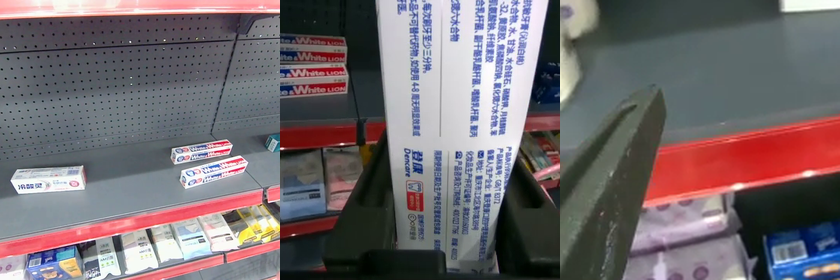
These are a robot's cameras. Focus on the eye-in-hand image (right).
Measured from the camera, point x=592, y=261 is four inches away.
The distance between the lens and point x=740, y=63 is fifteen inches.
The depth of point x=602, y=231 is four inches.
